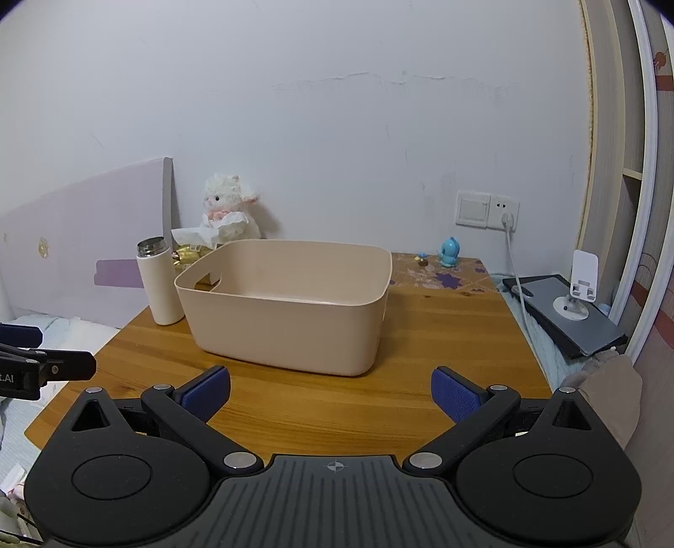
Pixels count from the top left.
Seen from the camera, the surface at (314, 213) lies at a depth of 0.789 meters.
The surface at (499, 269) is at a depth of 0.782 meters.
Of the surface at (334, 443) and the surface at (290, 181), the lower depth value goes to the surface at (334, 443).
